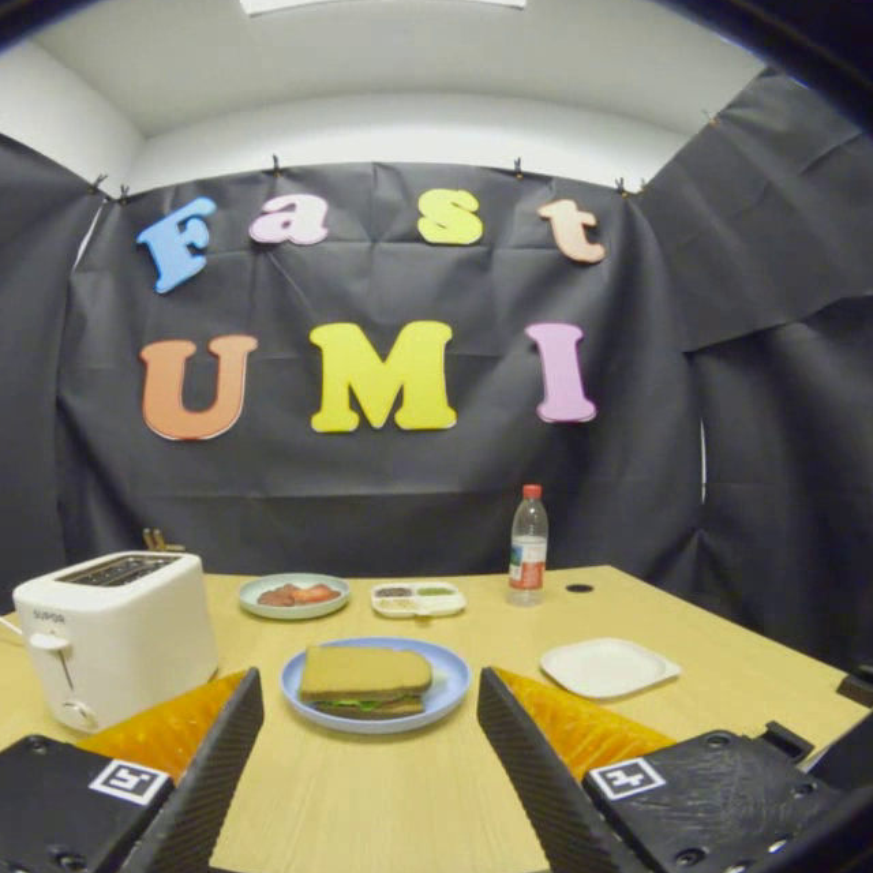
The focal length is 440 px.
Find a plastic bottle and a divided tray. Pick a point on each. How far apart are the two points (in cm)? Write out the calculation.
Plastic bottle: pixel (529, 544), depth ≈ 69.5 cm
Divided tray: pixel (418, 599), depth ≈ 73.1 cm
Gap across the image ≈ 21.5 cm
Depth gap = 73.1 - 69.5 = 3.6 cm
Distance = √(gap across the image² + depth gap²) = √(21.5² + 3.6²) = 21.8 cm
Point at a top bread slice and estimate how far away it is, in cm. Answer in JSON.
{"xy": [367, 673], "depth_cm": 40.0}
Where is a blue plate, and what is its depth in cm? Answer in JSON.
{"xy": [441, 696], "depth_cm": 38.9}
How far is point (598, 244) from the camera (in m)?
1.031
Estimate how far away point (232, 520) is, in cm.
103.1
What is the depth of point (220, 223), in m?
1.026
